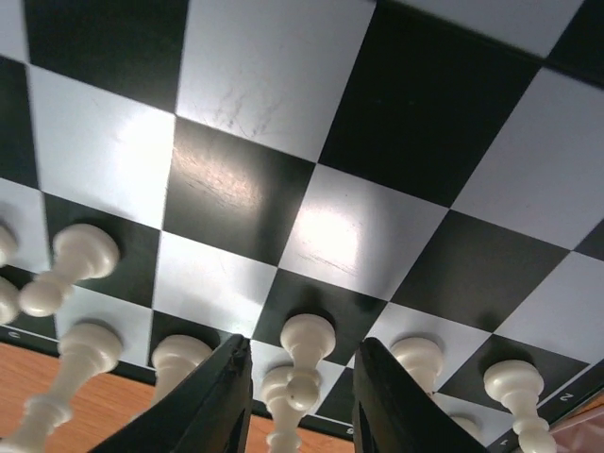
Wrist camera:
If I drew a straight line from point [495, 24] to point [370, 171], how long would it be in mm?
Somewhere around 34 millimeters.
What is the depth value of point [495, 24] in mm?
Point [495, 24] sits about 63 millimeters away.
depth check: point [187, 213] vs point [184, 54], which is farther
The farther one is point [187, 213].
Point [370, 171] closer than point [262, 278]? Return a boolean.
True
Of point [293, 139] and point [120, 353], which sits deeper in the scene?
Probably point [120, 353].
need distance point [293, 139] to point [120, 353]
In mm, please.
Close to 97 millimeters.
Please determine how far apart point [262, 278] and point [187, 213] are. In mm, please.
27 millimeters or so.
